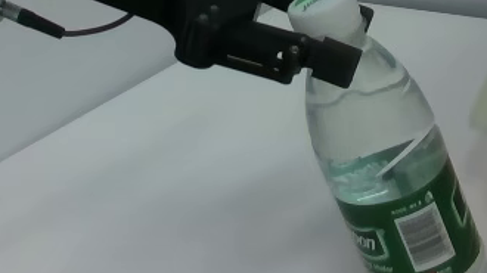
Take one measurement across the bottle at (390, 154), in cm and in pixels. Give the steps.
Actual size ≈ 5.7 cm
Edge pixels: (326, 180), (439, 135)
Size in the image = sqrt((439 - 326)^2 + (180 - 135)^2) = 122 px
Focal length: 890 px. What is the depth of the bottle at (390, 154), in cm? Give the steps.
Distance from the camera = focal length * actual size / size in the image = 890 * 5.7 / 122 = 41.6 cm
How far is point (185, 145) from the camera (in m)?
0.775
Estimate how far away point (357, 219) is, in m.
0.420
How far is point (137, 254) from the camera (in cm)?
63.1
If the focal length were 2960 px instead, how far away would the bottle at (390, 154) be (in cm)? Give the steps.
Distance from the camera = focal length * actual size / size in the image = 2960 * 5.7 / 122 = 138.3 cm
